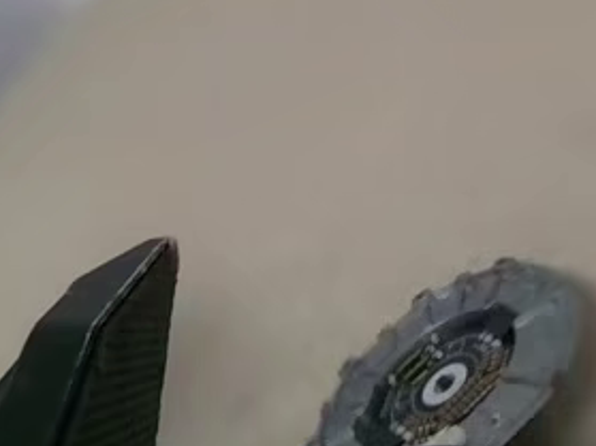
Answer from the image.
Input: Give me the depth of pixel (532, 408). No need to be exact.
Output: 20 centimeters
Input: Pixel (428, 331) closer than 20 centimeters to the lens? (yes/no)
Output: no
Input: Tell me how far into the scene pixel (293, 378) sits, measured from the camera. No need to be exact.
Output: 31 centimeters
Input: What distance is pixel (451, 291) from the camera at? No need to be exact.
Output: 26 centimeters
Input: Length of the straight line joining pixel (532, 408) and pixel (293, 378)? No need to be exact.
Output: 12 centimeters
